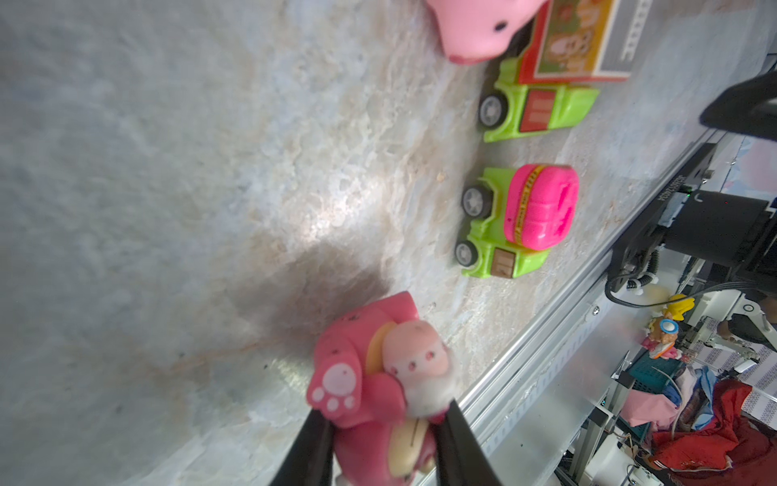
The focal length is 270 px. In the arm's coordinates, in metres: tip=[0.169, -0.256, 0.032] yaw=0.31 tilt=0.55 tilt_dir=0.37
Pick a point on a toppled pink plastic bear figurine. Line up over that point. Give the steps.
Toppled pink plastic bear figurine: pixel (384, 383)
Where the gripper would land: (380, 406)
Gap right in the picture ≈ -0.005 m
Gap up in the picture ≈ 0.026 m
Picture right, in the arm's axes = (cos(yaw), sin(yaw)) = (cos(0.31), sin(0.31)) = (0.952, 0.305)
Picture up, in the arm's axes = (-sin(yaw), cos(yaw)) = (-0.305, 0.952)
Move = gap right × picture right + gap up × picture up = -0.005 × (0.952, 0.305) + 0.026 × (-0.305, 0.952) = (-0.013, 0.023) m
Target = tip + move = (0.169, -0.256) + (-0.013, 0.023) = (0.156, -0.233) m
Distance to move = √((-0.013)² + 0.023²) = 0.026 m
Lined up before the move (within 0.02 m)? 0.026 ≥ 0.02, so no
